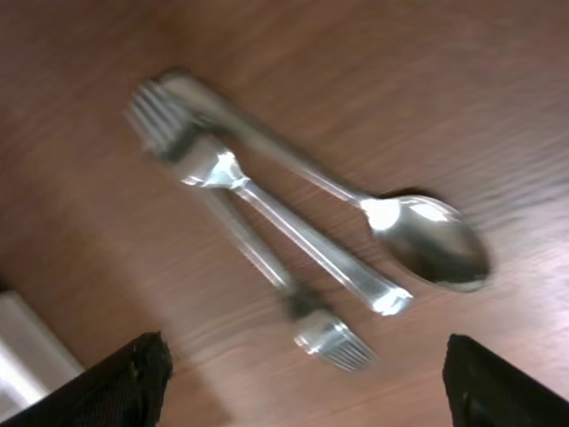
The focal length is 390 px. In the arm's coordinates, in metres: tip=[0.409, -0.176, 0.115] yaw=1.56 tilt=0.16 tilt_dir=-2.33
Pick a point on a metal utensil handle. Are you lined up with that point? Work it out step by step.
Metal utensil handle: pixel (384, 297)
Where the gripper would land: (328, 205)
Gap right in the picture ≈ 0.035 m
Gap up in the picture ≈ -0.055 m
Picture right, in the arm's axes = (cos(yaw), sin(yaw)) = (cos(1.56), sin(1.56)) = (0.011, 1.000)
Picture up, in the arm's axes = (-sin(yaw), cos(yaw)) = (-1.000, 0.011)
Move = gap right · picture right + gap up · picture up = 0.035 · (0.011, 1.000) + (-0.055) · (-1.000, 0.011) = (0.055, 0.034) m
Target = tip + move = (0.409, -0.176) + (0.055, 0.034) = (0.464, -0.142) m
Length of the move = √(0.055² + 0.034²) = 0.065 m
Lined up (within 0.02 m)? 0.065 ≥ 0.02, so no
